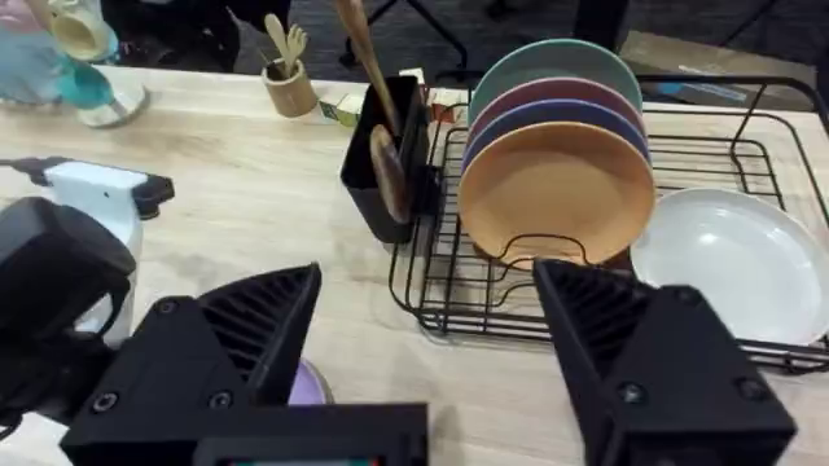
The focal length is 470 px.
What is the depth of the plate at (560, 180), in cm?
41.5
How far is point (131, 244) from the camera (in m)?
0.344
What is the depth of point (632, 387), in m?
0.119
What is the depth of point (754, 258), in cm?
47.0
